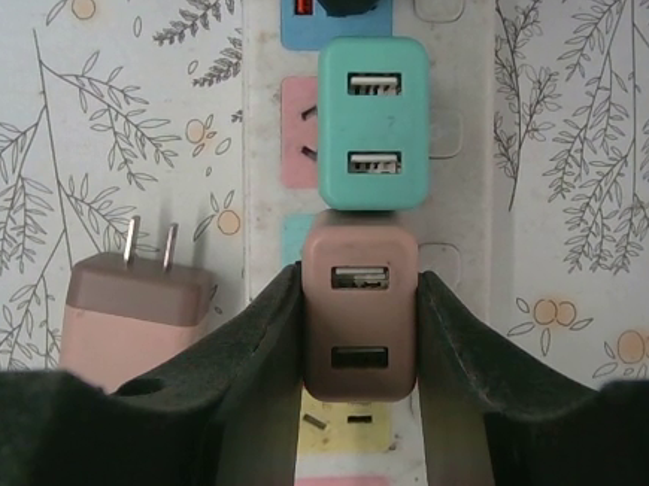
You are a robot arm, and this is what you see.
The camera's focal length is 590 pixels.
Input: To slide the teal USB plug at (373, 78) until it touches the brown plug at (135, 312), which way, left or right, must the teal USB plug at (373, 78) be pushed as seen in the image?
Output: left
Input: If I drag the brown plug at (135, 312) straight away from the teal USB plug at (373, 78), which way does it move in the image, left or right?
Output: left
Input: If your eyes travel down the frame, which of the teal USB plug at (373, 78) or the brown plug at (135, 312) is the final one they meet?
Output: the brown plug
